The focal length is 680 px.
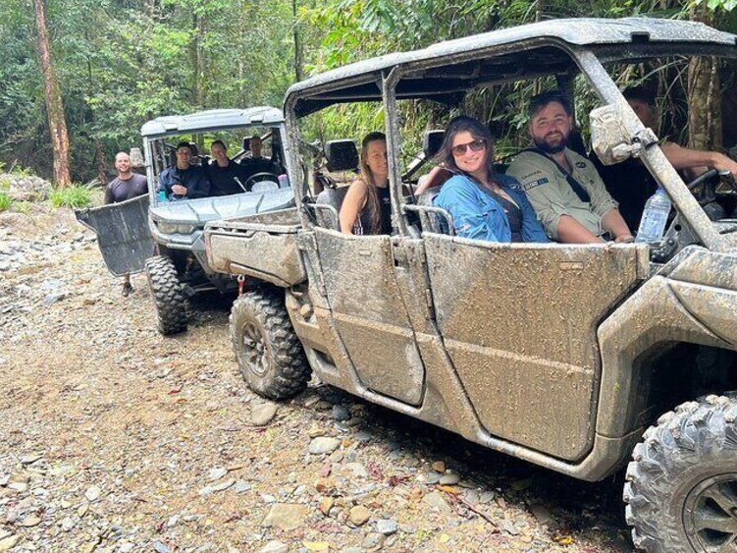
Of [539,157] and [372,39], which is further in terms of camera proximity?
[372,39]

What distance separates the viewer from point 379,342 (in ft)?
10.9

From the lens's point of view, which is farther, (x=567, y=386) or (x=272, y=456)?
(x=272, y=456)

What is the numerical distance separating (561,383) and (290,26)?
1853cm

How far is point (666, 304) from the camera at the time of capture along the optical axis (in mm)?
2094

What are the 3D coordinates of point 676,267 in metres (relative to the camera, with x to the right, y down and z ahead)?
(0.94, -0.03, 2.10)

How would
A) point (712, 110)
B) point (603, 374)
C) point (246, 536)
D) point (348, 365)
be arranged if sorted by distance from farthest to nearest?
point (712, 110) → point (348, 365) → point (246, 536) → point (603, 374)

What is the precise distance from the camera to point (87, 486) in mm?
3556

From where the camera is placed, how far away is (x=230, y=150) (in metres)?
10.3

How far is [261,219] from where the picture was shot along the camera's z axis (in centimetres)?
511

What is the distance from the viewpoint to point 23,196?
1468cm

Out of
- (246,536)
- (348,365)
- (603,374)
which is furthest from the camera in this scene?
(348,365)

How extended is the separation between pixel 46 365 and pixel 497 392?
4.37m

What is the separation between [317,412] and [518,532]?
172cm

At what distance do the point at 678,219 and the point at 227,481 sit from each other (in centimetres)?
247

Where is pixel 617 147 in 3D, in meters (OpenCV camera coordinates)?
(0.79, -0.41, 2.18)

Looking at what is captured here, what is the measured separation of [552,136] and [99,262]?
835 centimetres

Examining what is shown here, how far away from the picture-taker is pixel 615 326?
224 centimetres

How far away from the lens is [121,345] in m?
6.16

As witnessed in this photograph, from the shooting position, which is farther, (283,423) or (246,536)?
(283,423)

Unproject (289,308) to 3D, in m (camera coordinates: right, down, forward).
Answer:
(-0.47, 0.19, 4.03)

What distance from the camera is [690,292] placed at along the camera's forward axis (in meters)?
2.05

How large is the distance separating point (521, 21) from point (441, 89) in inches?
95.3
